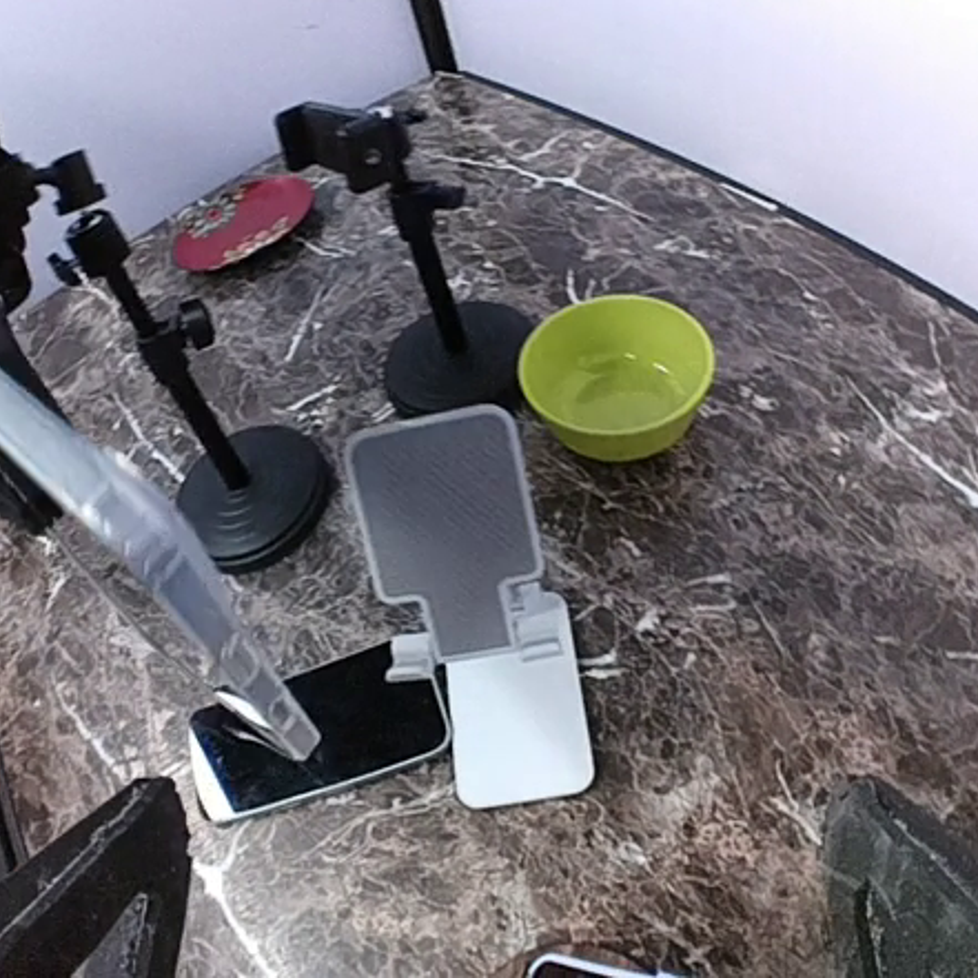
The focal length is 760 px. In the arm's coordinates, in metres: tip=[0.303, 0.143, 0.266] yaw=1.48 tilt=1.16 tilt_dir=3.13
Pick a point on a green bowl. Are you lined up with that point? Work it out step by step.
Green bowl: pixel (615, 369)
Going straight down, the gripper lands at: (604, 938)
Gap right in the picture ≈ 0.030 m
Gap up in the picture ≈ 0.329 m
Picture right, in the arm's axes = (cos(yaw), sin(yaw)) = (cos(1.48), sin(1.48)) = (0.091, 0.996)
Picture up, in the arm's axes = (-sin(yaw), cos(yaw)) = (-0.996, 0.091)
Move = gap right * picture right + gap up * picture up = 0.030 * (0.091, 0.996) + 0.329 * (-0.996, 0.091) = (-0.325, 0.060) m
New position = tip + move = (0.303, 0.143) + (-0.325, 0.060) = (-0.022, 0.203) m
Length of the move = sqrt((-0.325)^2 + 0.060^2) = 0.330 m
Lined up (within 0.02 m)? 0.330 >= 0.02, so no
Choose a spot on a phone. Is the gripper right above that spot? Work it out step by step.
Phone: pixel (378, 724)
Going straight down, the gripper lands at: (604, 938)
Gap right in the picture ≈ -0.108 m
Gap up in the picture ≈ 0.110 m
Picture right, in the arm's axes = (cos(yaw), sin(yaw)) = (cos(1.48), sin(1.48)) = (0.091, 0.996)
Picture up, in the arm's axes = (-sin(yaw), cos(yaw)) = (-0.996, 0.091)
Move = gap right * picture right + gap up * picture up = -0.108 * (0.091, 0.996) + 0.110 * (-0.996, 0.091) = (-0.119, -0.098) m
New position = tip + move = (0.303, 0.143) + (-0.119, -0.098) = (0.184, 0.045) m
Length of the move = sqrt((-0.119)^2 + (-0.098)^2) = 0.154 m
Lined up (within 0.02 m)? 0.154 >= 0.02, so no
